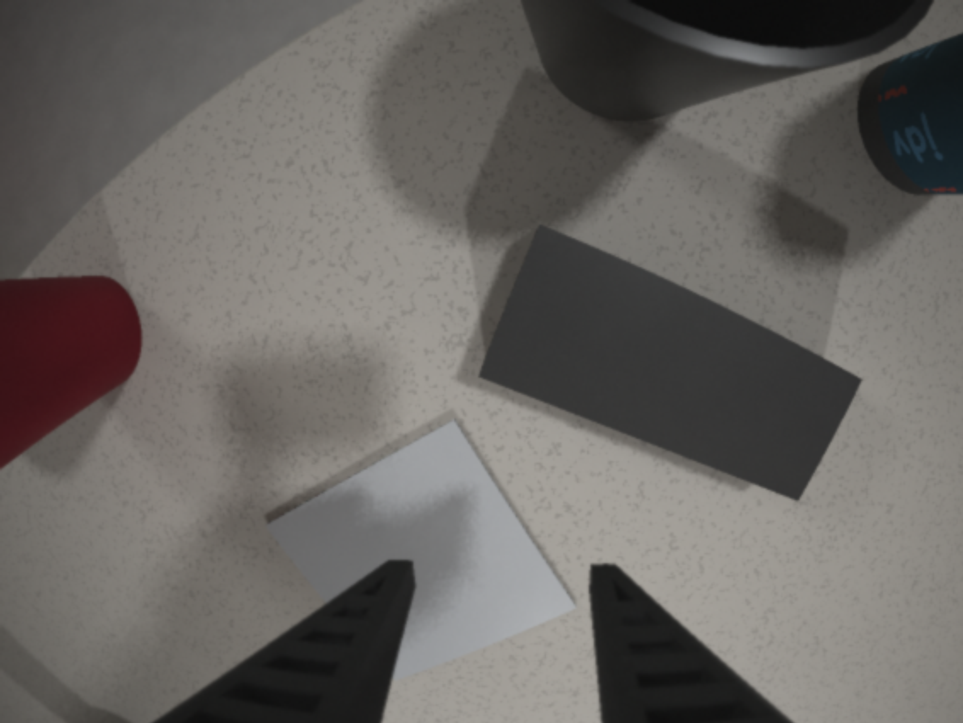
fingers -> the block at (666, 366): lateral, vertical, depth?
Options: 4.5 cm right, then 2.4 cm up, then 7.3 cm forward | 4.5 cm right, then 2.4 cm down, then 7.3 cm forward | 4.5 cm left, then 2.4 cm up, then 7.3 cm forward | 4.5 cm left, then 2.4 cm down, then 7.3 cm forward
4.5 cm right, then 2.4 cm up, then 7.3 cm forward
How far is pixel (191, 545) beyond where the jaws currently end, along the gripper axis?
Options: 9.6 cm | 2.2 cm | 20.3 cm | 4.6 cm
9.6 cm
The cup at (60, 352) left of the gripper?
Options: No | Yes
Yes
So is the tile at (446, 540) left of the fingers, or right of them?
Options: right | left
left
you're the gripper. is pixel (882, 218) less than 50 cm from your fingertips?
Options: Yes | No
Yes
